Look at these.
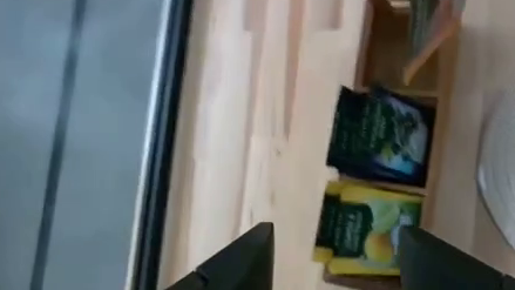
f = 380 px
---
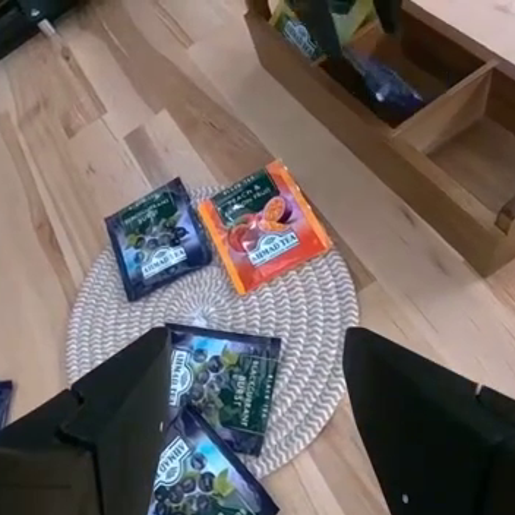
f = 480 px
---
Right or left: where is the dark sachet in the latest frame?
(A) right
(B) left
(B) left
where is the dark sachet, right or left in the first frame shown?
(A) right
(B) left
(A) right
